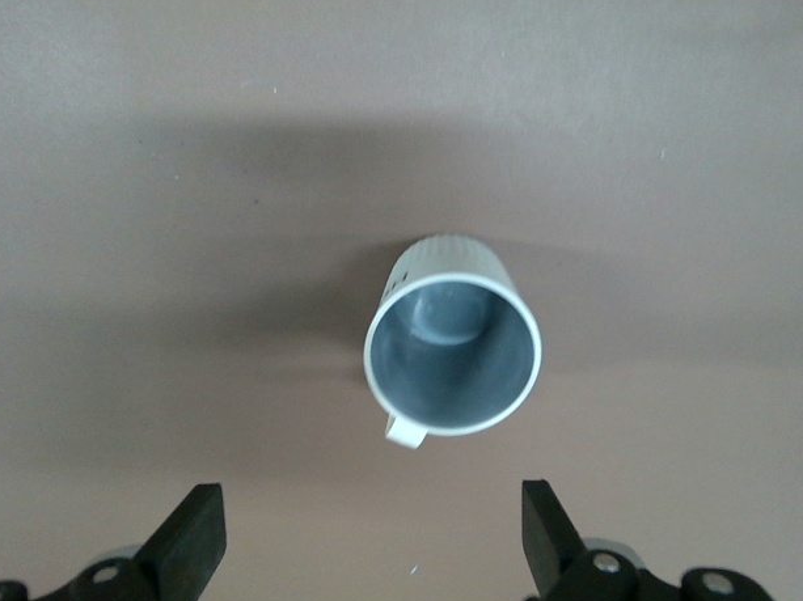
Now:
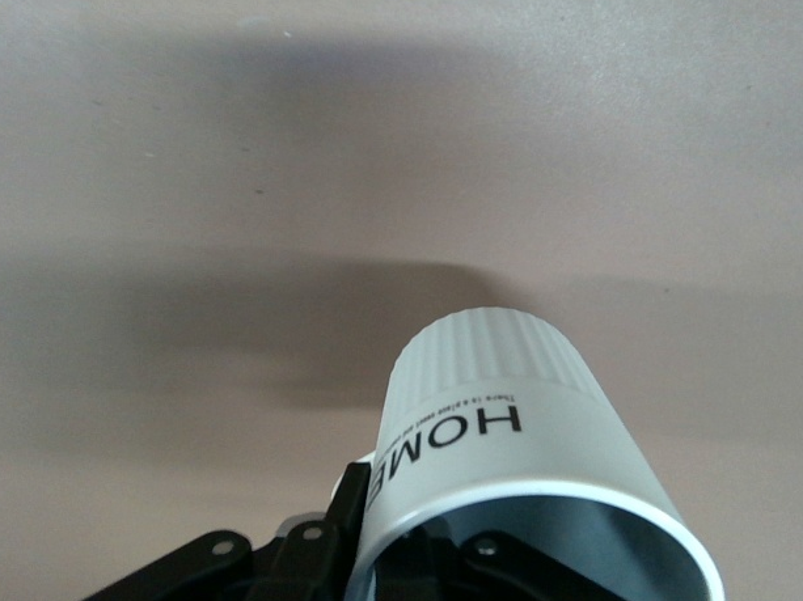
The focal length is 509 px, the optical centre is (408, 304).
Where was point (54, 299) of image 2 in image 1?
[99, 290]
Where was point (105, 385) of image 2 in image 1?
[136, 361]
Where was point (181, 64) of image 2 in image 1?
[202, 111]
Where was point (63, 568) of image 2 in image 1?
[91, 535]
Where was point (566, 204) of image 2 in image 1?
[479, 199]
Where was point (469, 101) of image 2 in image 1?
[404, 129]
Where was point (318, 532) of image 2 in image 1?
on the gripper
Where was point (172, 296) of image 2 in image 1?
[191, 283]
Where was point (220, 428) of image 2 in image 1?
[227, 393]
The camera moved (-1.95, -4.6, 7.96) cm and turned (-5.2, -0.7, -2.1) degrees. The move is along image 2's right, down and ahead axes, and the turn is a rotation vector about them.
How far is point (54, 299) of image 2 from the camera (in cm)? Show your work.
Match in image 1: (99, 290)
Lens distortion: small
Without the rotation = (99, 290) rotated by (5.2, 0.7, 2.1) degrees = (107, 233)
Shift in y = 233 − 299 = -66 px
Pixels from centre = 233 − 304 = -71 px
Depth = (focal length × move down − pixels from centre × move ahead) / shift = (509 × (-4.6) − (-71) × 7.96) / (-66) = (-2341.4 − (-565.16)) / (-66) = -1776.24 / (-66) = 26.9 cm
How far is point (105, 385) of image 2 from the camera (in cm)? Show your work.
Match in image 1: (136, 361)
Lens distortion: small
Without the rotation = (136, 361) rotated by (5.2, 0.7, 2.1) degrees = (144, 305)
Shift in y = 305 − 385 = -80 px
Pixels from centre = 305 − 304 = 1 px
Depth = (focal length × move down − pixels from centre × move ahead) / shift = (509 × (-4.6) − 1 × 7.96) / (-80) = (-2341.4 − 7.96) / (-80) = -2349.36 / (-80) = 29.4 cm
